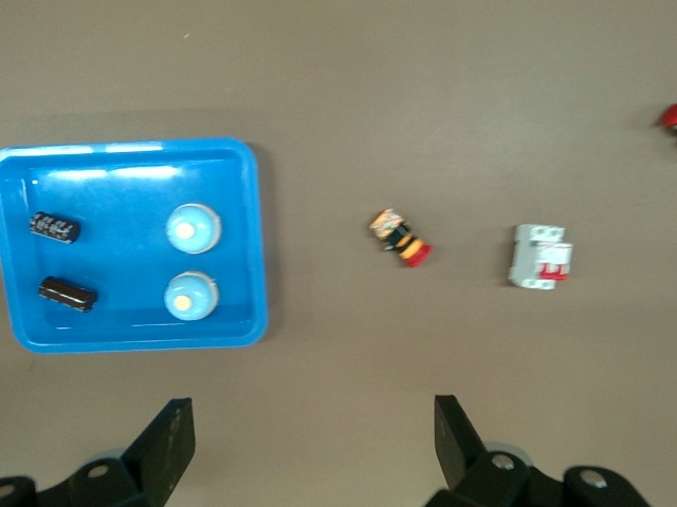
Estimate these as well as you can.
range to the capacitors @ (x=56, y=226): 51.3 cm
distance from camera to the bells @ (x=191, y=228): 49.0 cm
the capacitors @ (x=56, y=226) distance from pixel (x=198, y=186): 18.5 cm
distance camera to the tray @ (x=128, y=170): 52.1 cm
direct distance the tray @ (x=128, y=170)–the bells @ (x=191, y=228): 12.5 cm
pixel (x=480, y=316) observed depth: 55.1 cm
distance from camera to pixel (x=86, y=170): 52.2 cm
